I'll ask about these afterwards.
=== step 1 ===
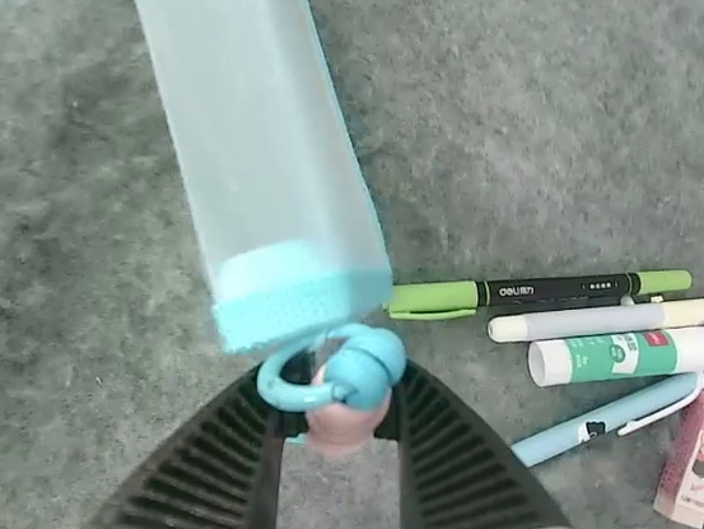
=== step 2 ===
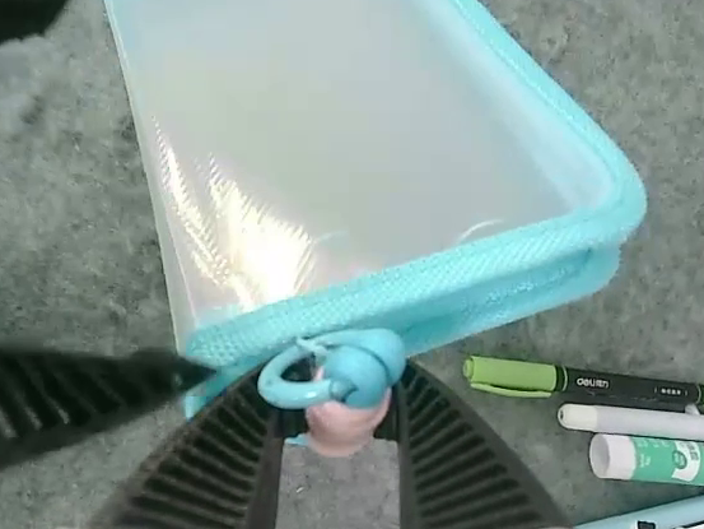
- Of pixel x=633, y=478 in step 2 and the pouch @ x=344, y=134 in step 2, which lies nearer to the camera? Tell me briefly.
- Going with the pouch @ x=344, y=134 in step 2.
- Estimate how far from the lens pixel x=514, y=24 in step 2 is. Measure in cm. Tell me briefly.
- Maybe 27.3 centimetres.
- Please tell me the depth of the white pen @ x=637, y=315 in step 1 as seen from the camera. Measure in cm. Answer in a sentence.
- It's roughly 25.4 centimetres from the lens.
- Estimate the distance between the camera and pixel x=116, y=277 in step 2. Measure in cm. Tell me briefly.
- Roughly 25.4 centimetres from the viewpoint.
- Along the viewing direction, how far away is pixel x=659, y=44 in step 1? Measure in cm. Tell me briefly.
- About 26.4 centimetres.
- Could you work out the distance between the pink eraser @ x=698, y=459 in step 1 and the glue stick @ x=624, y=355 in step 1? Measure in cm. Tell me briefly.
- Close to 5.9 centimetres.
